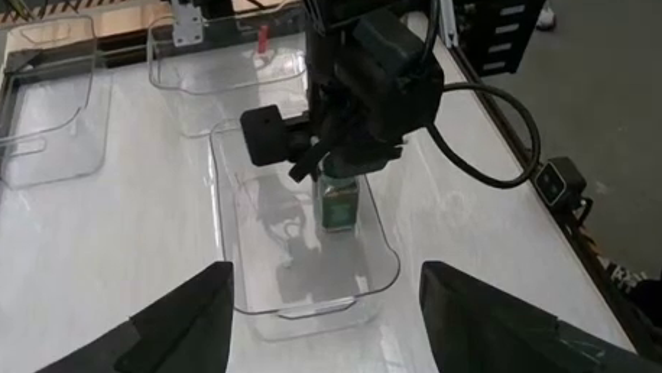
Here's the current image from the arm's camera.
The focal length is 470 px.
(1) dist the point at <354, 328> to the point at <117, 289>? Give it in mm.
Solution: 285 millimetres
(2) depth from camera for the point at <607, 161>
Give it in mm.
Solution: 1774 millimetres
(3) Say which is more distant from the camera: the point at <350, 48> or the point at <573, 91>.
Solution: the point at <573, 91>
